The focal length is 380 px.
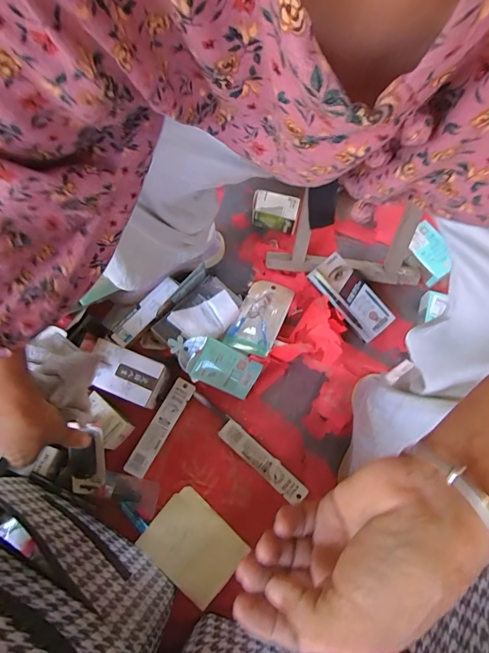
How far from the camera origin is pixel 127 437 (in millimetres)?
618

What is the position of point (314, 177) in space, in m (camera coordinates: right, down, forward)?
(0.045, -0.096, 0.245)

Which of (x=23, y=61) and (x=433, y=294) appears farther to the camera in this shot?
(x=433, y=294)

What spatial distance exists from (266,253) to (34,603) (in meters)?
0.602

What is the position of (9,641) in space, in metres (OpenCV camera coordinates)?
(-0.179, 0.240, 0.290)

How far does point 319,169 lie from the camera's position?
0.229 m

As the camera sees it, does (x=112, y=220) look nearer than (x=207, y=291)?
Yes

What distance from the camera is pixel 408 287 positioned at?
0.734 meters

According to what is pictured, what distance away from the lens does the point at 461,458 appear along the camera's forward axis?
0.563 feet

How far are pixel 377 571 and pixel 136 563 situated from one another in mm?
487

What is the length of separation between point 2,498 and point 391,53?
1.792 feet

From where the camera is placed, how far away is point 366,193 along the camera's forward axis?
279 millimetres

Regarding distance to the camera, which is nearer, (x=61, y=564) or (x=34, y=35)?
(x=34, y=35)

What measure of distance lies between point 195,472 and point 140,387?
16.7 centimetres

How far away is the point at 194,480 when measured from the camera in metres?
0.618

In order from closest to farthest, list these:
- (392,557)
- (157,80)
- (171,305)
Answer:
(392,557) → (157,80) → (171,305)

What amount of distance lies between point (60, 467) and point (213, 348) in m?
0.296

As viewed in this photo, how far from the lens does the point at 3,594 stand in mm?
341

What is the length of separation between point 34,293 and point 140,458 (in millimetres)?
406

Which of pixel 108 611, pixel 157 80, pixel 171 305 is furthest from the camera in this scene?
pixel 171 305

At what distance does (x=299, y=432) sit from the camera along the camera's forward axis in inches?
25.35

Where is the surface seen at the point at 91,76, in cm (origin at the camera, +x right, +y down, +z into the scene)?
(-7.1, -11.7, 17.7)

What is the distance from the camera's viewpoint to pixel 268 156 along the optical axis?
0.925ft
